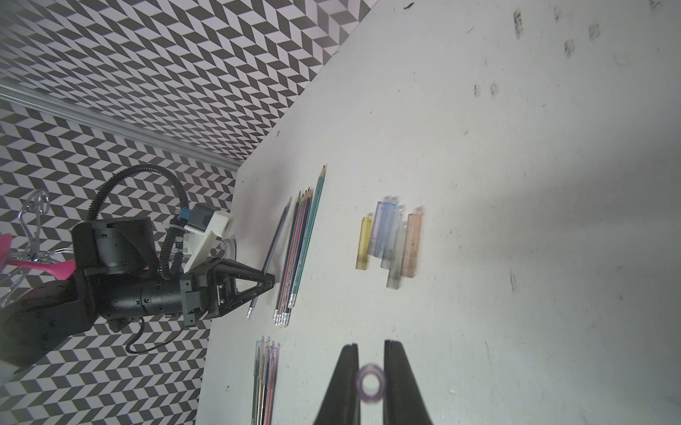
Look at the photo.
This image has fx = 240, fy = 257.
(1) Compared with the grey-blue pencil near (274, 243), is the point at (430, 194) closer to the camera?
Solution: Yes
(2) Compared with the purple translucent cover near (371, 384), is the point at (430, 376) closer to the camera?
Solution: No
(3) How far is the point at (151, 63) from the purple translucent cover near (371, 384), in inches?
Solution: I get 24.4 in.
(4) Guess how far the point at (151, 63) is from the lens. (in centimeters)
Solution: 43.7 cm from the camera.
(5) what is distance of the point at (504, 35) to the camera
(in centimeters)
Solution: The depth is 16.9 cm.
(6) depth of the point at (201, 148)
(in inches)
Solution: The camera is 27.5 in from the point at (201, 148).
